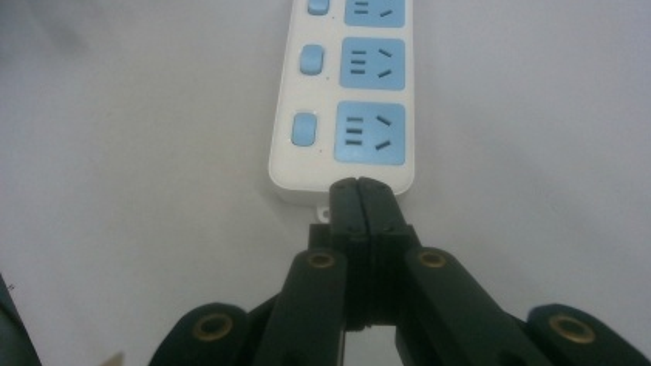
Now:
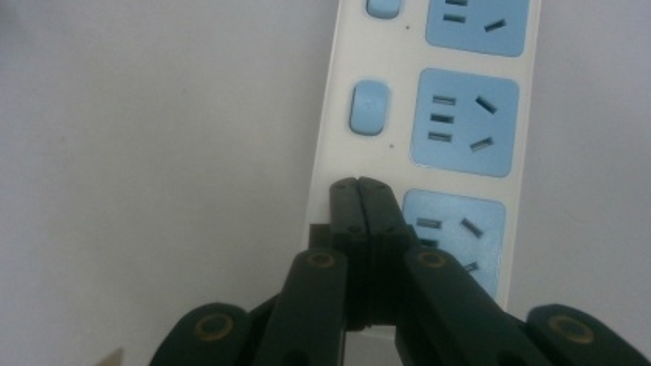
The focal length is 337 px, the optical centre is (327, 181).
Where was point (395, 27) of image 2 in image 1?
[325, 18]
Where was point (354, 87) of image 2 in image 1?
[302, 50]
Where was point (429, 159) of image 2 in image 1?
[351, 84]
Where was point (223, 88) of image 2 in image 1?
[220, 75]
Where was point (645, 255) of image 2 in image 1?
[526, 157]
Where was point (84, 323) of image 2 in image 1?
[109, 235]
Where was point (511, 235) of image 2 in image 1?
[410, 123]
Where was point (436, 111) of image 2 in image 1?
[354, 58]
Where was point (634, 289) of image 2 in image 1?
[523, 181]
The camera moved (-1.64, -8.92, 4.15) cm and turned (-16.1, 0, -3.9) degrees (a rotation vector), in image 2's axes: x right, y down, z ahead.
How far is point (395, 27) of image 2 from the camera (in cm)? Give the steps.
Match in image 1: (325, 18)
Lens distortion: small
Corrected for the turn = (325, 18) rotated by (16.1, 0, 3.9) degrees = (342, -121)
Disparity in y = -121 − 27 = -148 px
Pixels from centre = -121 − 181 = -302 px
Depth = (focal length × move down − pixels from centre × move ahead) ÷ disparity = (337 × (-8.92) − (-302) × 4.15) ÷ (-148) = (-3006.04 − (-1253.3)) ÷ (-148) = -1752.74 ÷ (-148) = 11.8 cm
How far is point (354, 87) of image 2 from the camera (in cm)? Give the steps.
Match in image 1: (302, 50)
Lens distortion: small
Corrected for the turn = (302, 50) rotated by (16.1, 0, 3.9) degrees = (312, -78)
Disparity in y = -78 − 87 = -165 px
Pixels from centre = -78 − 181 = -259 px
Depth = (focal length × move down − pixels from centre × move ahead) ÷ disparity = (337 × (-8.92) − (-259) × 4.15) ÷ (-165) = (-3006.04 − (-1074.85)) ÷ (-165) = -1931.19 ÷ (-165) = 11.7 cm
